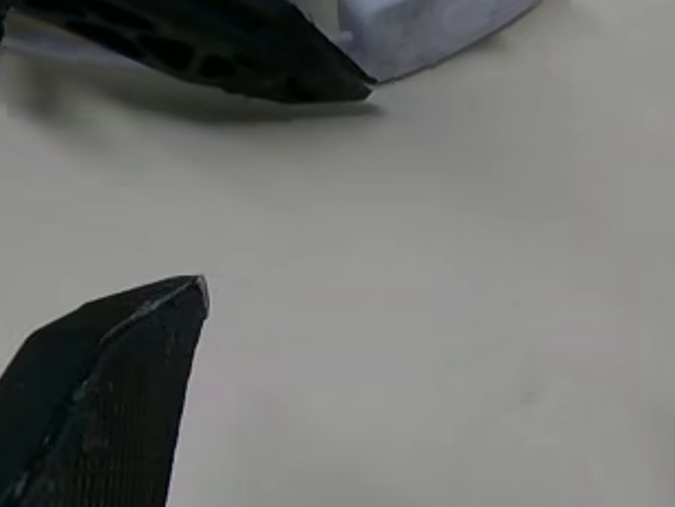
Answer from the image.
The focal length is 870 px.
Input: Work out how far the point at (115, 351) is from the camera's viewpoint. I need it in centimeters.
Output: 7.8 centimeters.
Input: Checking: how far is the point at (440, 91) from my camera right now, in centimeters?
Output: 21.5 centimeters.
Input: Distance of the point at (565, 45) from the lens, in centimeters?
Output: 22.5 centimeters.
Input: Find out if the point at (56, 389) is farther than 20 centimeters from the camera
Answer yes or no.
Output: No.
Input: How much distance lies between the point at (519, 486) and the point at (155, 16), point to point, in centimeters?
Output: 11.9 centimeters.
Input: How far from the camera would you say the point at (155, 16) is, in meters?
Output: 0.185 meters.
